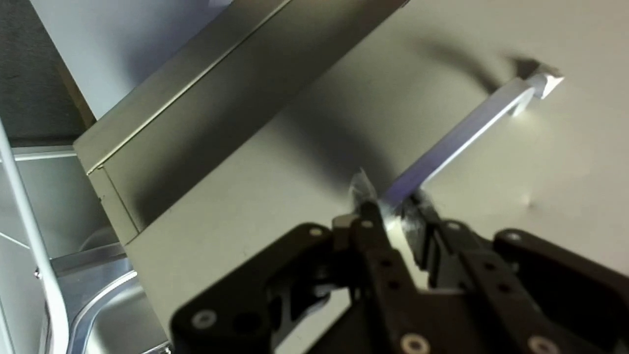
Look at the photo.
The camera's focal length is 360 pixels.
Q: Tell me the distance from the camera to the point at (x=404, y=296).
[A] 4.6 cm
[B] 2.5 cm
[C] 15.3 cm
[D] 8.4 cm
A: D
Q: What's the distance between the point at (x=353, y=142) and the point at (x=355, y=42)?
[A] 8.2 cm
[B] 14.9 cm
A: A
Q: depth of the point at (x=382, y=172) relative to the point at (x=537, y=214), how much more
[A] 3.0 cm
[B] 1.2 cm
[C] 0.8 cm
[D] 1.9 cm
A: A
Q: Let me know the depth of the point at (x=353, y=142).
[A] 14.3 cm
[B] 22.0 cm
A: B
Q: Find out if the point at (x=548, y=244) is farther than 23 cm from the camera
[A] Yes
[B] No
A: B
